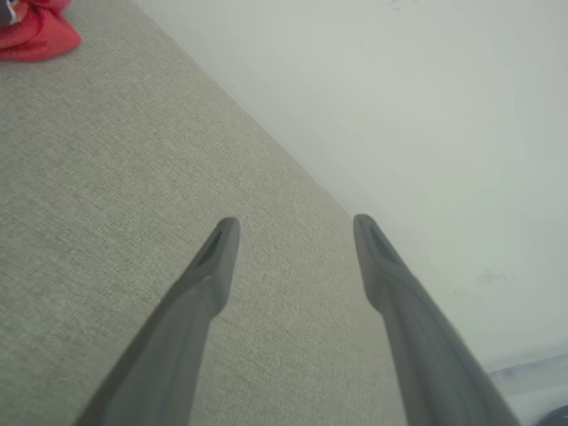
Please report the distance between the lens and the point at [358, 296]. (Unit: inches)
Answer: 14.1in
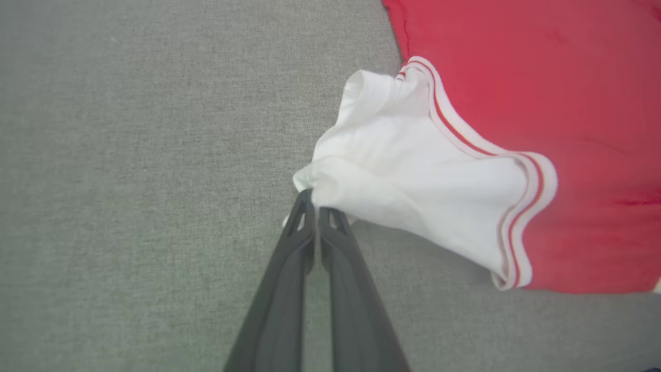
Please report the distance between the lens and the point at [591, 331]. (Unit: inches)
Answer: 5.1in
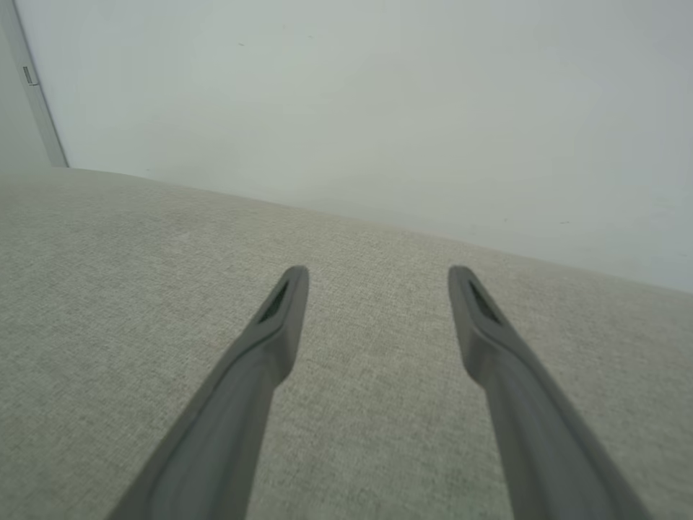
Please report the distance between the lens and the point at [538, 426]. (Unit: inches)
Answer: 2.3in
